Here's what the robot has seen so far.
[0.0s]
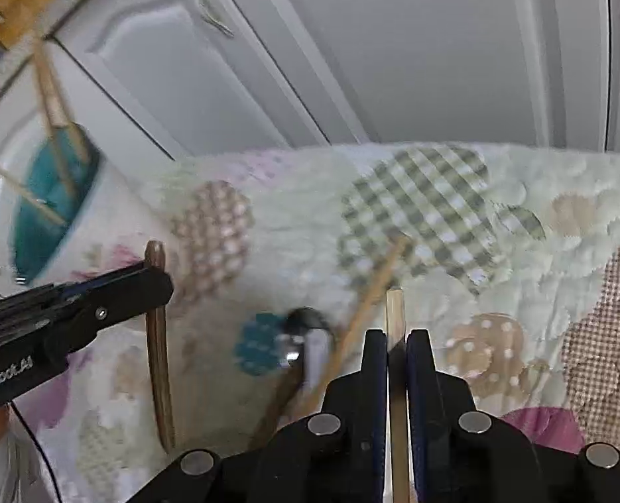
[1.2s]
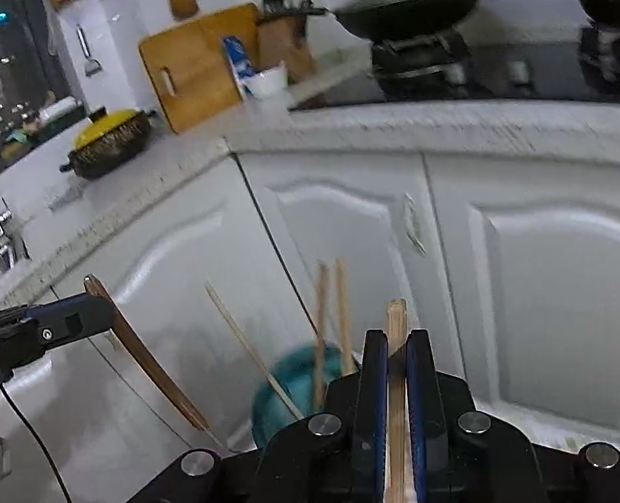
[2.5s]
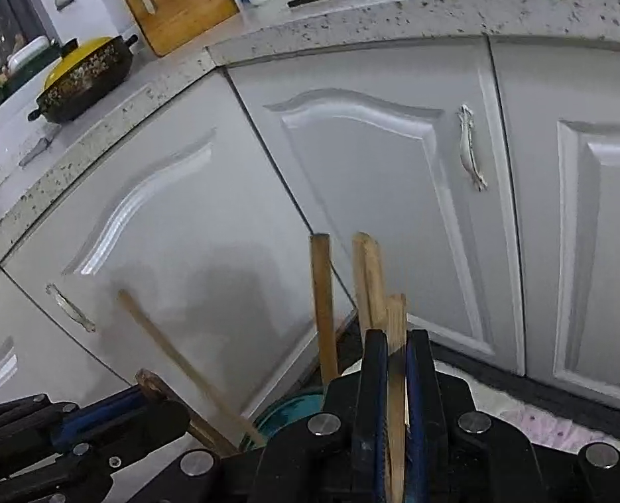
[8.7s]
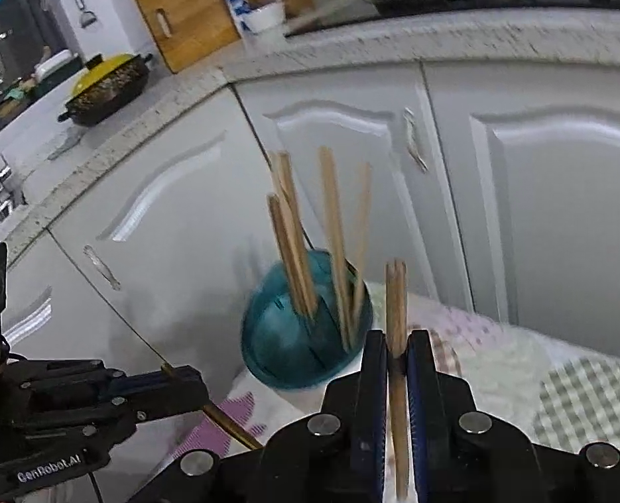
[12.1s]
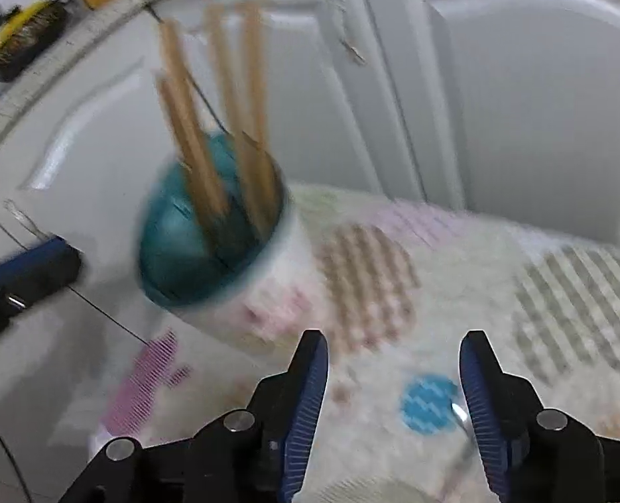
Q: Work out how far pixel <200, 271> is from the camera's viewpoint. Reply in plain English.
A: It's 0.288 m away.
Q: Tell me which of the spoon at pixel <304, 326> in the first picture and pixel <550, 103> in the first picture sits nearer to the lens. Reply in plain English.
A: The closer one is the spoon at pixel <304, 326> in the first picture.
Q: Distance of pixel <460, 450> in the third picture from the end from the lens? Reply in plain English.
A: 0.073 m from the camera.
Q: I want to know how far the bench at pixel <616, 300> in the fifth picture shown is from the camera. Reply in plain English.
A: About 0.224 m.
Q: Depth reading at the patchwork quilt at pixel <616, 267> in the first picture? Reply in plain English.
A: The patchwork quilt at pixel <616, 267> in the first picture sits about 0.161 m away.
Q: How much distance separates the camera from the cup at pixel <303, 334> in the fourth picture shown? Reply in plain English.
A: It's about 0.385 m away.
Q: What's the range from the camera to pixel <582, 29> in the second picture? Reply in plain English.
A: It's about 0.493 m away.
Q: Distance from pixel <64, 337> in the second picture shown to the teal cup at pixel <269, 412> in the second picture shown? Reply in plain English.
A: That's roughly 0.241 m.
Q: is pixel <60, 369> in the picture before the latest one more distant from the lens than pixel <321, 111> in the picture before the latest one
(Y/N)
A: N
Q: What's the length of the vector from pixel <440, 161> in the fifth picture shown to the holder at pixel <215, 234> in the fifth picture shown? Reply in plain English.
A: Best guess: 0.424 m.
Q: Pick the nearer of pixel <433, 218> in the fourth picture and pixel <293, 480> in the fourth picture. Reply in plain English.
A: Looks like pixel <293, 480> in the fourth picture.
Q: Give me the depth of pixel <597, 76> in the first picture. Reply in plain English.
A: I'd estimate 0.351 m.
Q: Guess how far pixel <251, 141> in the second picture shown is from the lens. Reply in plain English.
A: About 0.739 m from the camera.
